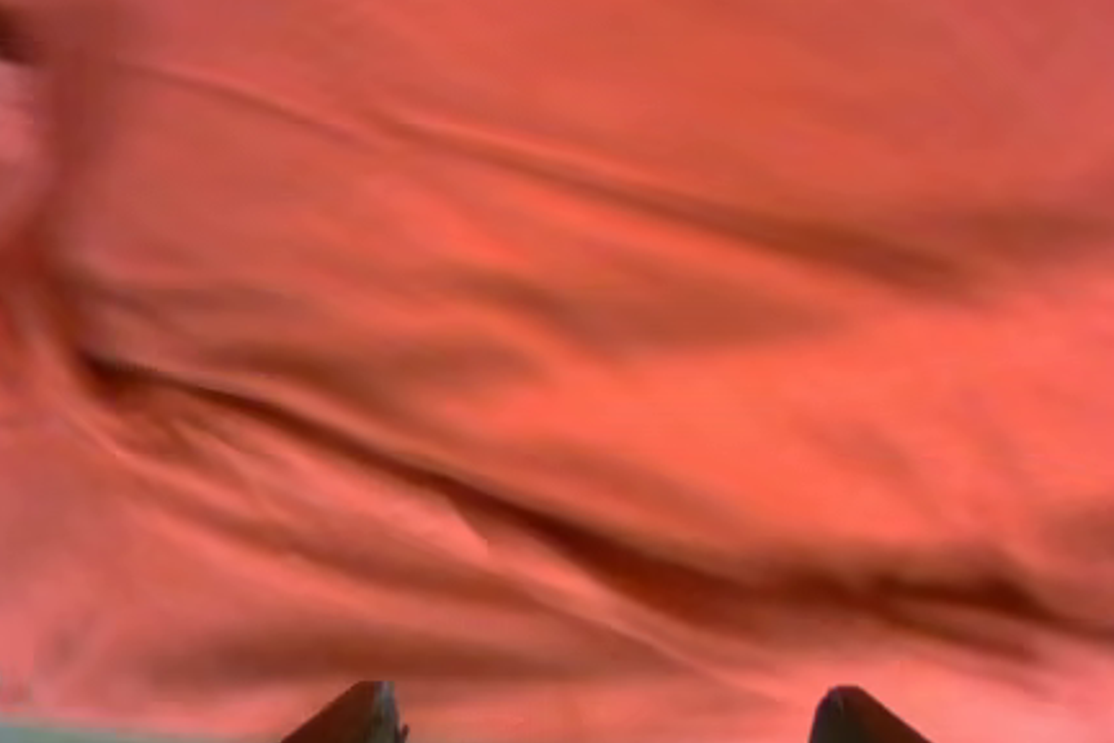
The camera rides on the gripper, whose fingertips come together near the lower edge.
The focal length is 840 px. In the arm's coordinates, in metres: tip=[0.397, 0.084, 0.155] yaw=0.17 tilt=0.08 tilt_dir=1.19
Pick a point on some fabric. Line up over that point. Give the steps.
Fabric: at (625, 346)
Spot straight below the gripper: (582, 345)
Offset right in the image ≈ 0.013 m
Offset up in the image ≈ -0.001 m
Image right, in the arm's axes = (cos(yaw), sin(yaw)) = (cos(0.17), sin(0.17)) = (0.986, 0.169)
Image up, in the arm's axes = (-sin(yaw), cos(yaw)) = (-0.169, 0.986)
Move = offset right · image right + offset up · image up = 0.013 · (0.986, 0.169) + (-0.001) · (-0.169, 0.986) = (0.013, 0.001) m
Goal = tip + move = (0.397, 0.084) + (0.013, 0.001) = (0.410, 0.085) m
Length of the move = √(0.013² + 0.001²) = 0.013 m
Lined up already (within 0.02 m)? 0.013 < 0.02, so yes
